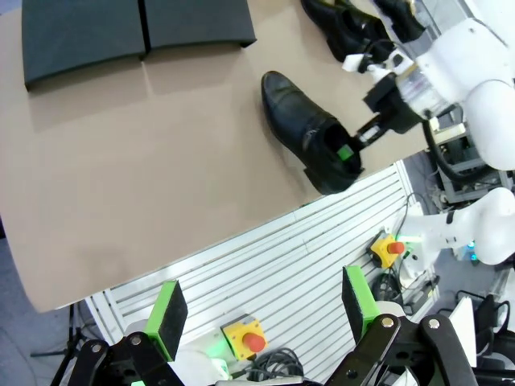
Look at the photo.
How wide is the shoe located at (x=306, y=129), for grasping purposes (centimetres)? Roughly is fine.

10

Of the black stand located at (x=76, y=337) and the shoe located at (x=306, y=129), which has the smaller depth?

shoe

